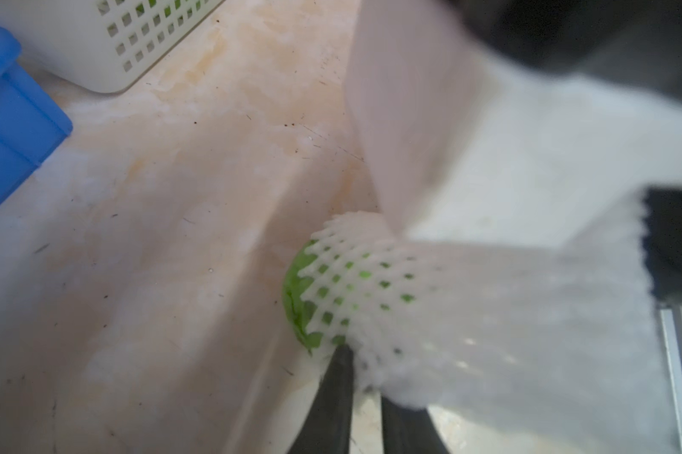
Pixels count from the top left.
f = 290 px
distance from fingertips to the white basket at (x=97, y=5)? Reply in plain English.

Around 8 inches to the white basket.

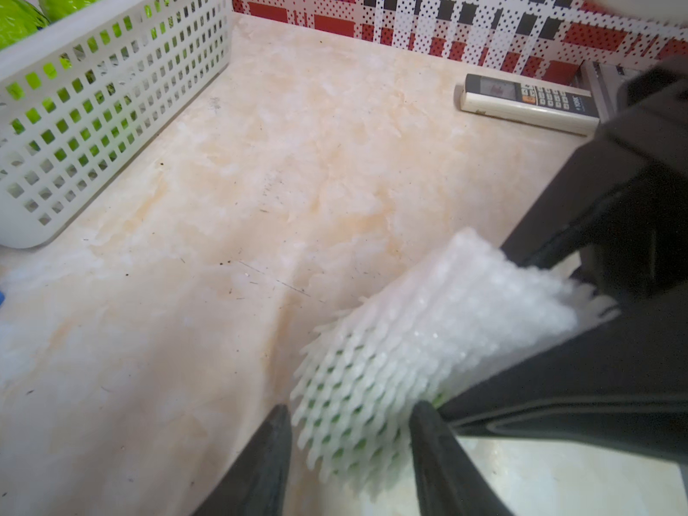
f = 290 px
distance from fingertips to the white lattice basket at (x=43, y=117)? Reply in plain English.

Around 9 inches to the white lattice basket.

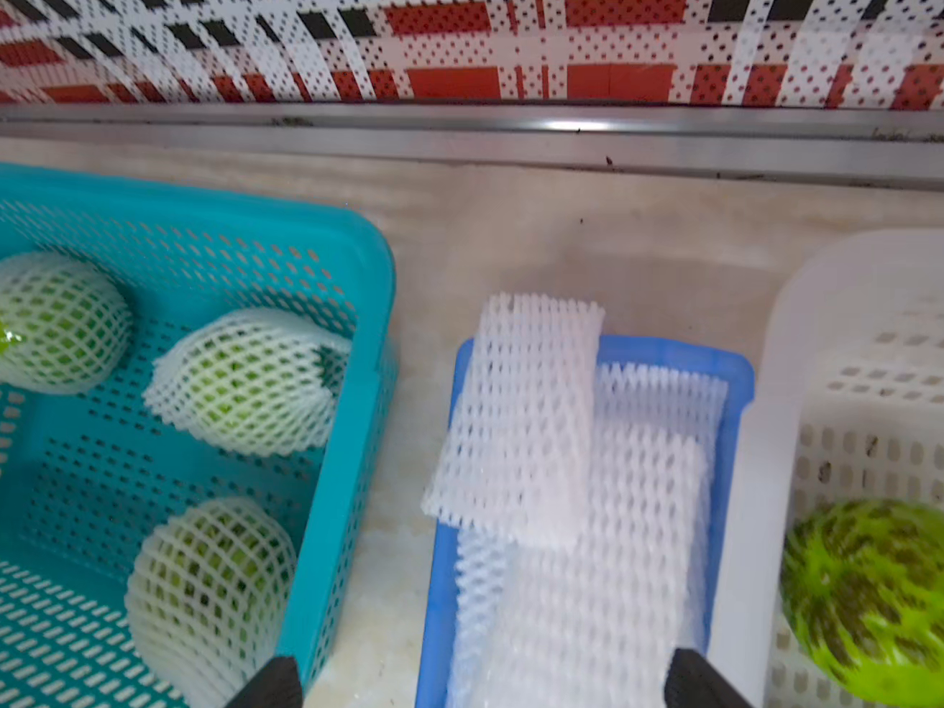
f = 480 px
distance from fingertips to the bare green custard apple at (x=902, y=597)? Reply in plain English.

Around 7 inches to the bare green custard apple at (x=902, y=597).

